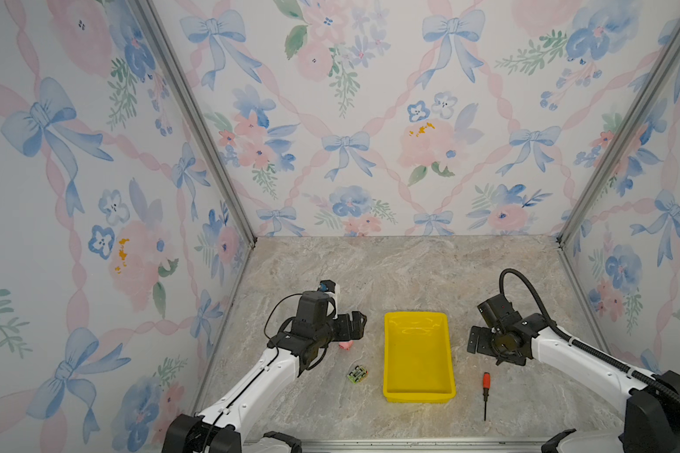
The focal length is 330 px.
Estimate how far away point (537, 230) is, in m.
1.231
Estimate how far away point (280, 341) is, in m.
0.613
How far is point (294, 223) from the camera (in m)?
1.212
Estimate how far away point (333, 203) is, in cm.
114.3
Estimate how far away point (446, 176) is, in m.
1.059
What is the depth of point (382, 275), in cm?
111.5
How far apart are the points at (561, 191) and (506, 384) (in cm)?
66.9
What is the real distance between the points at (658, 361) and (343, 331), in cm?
79.7
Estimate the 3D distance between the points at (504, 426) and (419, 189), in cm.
74.6
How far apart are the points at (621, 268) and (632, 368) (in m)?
0.615
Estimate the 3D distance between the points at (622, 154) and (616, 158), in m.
0.017
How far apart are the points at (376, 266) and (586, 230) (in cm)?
74.0
